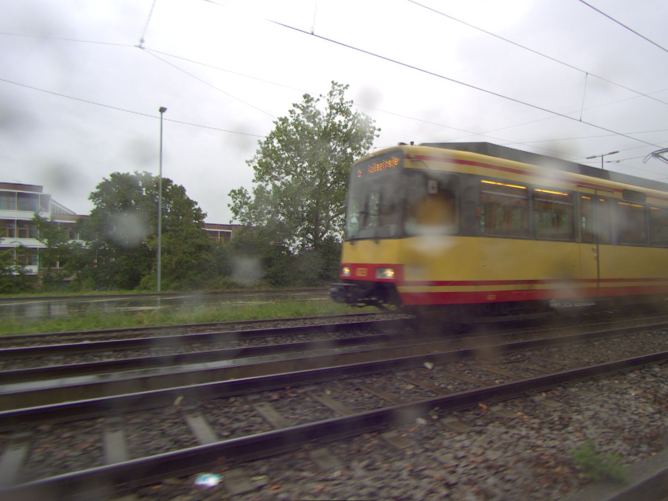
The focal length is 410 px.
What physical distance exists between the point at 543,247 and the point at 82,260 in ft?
126

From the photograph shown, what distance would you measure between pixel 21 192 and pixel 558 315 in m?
79.2

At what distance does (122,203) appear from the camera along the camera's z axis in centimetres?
3330

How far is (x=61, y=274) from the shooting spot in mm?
29110

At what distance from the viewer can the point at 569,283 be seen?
376 inches

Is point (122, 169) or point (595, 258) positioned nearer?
point (595, 258)

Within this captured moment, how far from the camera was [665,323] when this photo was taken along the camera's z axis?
9.45 metres

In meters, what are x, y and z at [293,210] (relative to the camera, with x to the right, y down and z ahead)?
(-2.70, -2.56, 27.33)

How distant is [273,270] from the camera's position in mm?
27053

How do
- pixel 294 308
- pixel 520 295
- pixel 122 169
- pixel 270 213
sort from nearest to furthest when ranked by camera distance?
1. pixel 520 295
2. pixel 294 308
3. pixel 270 213
4. pixel 122 169

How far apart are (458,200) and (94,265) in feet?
113

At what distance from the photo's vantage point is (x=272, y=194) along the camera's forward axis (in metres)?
26.5

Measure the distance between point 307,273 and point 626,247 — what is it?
1989 cm

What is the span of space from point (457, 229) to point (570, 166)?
164 inches

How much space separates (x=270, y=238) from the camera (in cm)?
3475

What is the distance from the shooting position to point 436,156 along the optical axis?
7.91 metres

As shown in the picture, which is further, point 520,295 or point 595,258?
point 595,258

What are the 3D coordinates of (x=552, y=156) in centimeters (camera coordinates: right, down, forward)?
(516, -213, 968)

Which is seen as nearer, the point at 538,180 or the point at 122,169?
the point at 538,180

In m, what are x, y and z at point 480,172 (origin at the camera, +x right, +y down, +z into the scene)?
(2.92, -1.50, 8.20)

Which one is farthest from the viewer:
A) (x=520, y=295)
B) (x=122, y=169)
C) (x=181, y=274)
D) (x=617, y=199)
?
(x=122, y=169)

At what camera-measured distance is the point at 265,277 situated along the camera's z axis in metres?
26.9

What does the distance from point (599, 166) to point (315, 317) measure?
829 centimetres
